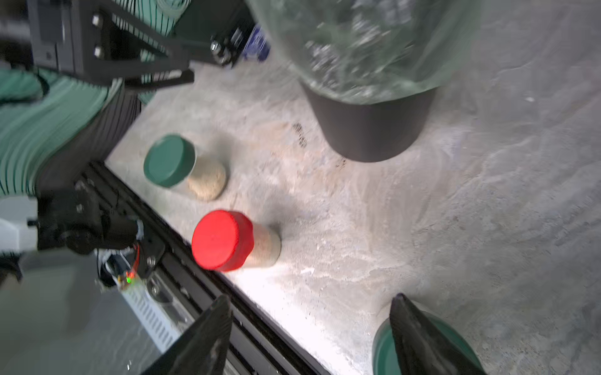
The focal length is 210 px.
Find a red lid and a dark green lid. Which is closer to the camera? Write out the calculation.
Red lid: pixel (222, 237), depth: about 24.9 cm
Dark green lid: pixel (170, 159), depth: about 32.5 cm
Comparison: 24.9 < 32.5
Closer: red lid
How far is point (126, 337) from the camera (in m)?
0.369
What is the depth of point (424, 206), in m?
0.311
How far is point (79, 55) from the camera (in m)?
0.162
